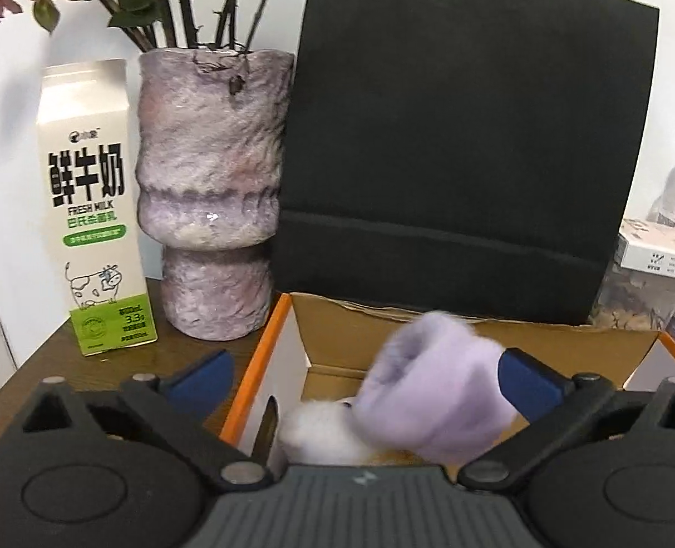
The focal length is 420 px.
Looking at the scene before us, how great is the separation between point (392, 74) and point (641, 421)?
24.6 centimetres

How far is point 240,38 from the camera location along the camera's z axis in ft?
1.099

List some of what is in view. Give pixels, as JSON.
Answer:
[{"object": "box", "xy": [479, 330]}]

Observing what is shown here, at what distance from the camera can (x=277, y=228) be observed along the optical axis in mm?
301

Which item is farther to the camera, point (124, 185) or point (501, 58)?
point (124, 185)

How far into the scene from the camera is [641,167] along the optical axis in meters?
0.341

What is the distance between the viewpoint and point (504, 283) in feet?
0.959

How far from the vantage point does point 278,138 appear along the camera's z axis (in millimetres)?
295

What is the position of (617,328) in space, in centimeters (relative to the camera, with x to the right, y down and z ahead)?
(23.0, 4.9, 28.5)

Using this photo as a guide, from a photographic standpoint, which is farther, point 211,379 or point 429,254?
point 429,254

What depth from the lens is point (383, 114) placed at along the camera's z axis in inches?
10.21

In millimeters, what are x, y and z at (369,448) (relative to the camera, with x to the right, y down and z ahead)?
(16, 93, 206)

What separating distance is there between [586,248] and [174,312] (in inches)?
13.55

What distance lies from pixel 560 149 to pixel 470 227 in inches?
3.37

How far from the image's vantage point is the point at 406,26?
0.232 metres

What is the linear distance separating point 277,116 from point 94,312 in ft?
0.699

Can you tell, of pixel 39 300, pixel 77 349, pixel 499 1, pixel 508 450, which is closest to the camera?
pixel 508 450

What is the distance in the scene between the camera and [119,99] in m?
0.251
